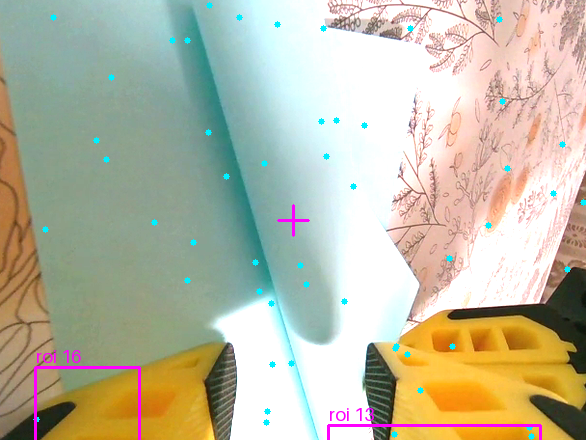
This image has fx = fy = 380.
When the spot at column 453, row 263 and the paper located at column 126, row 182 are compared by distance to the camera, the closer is the paper located at column 126, row 182.
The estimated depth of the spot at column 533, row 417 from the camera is 5.8 centimeters.
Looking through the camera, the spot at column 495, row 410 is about 6.1 centimeters away.
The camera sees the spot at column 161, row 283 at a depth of 7.5 centimeters.
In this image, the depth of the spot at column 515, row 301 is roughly 38.7 centimeters.
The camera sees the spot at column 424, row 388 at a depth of 6.8 centimeters.
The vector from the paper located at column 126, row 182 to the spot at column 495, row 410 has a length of 7.2 centimeters.
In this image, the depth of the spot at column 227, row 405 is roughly 8.6 centimeters.
